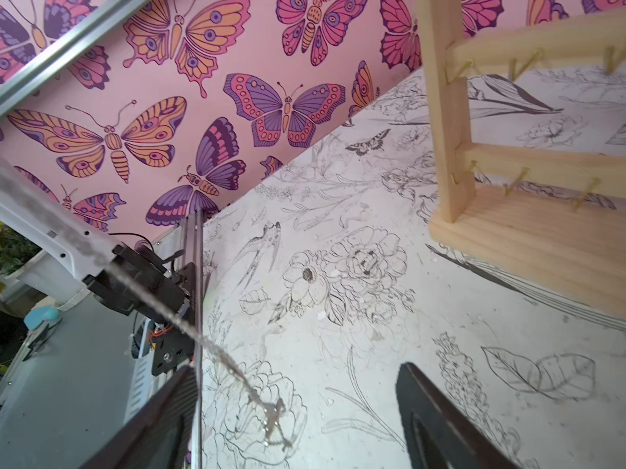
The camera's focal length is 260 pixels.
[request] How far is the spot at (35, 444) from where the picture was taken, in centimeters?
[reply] 40.1cm
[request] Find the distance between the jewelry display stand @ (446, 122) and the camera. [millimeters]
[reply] 244mm
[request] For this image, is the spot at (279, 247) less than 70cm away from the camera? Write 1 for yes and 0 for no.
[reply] 1
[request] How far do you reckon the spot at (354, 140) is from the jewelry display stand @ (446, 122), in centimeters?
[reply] 32.3cm
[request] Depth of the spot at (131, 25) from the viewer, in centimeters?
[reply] 47.3cm
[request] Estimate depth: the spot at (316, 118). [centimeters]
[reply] 68.4cm
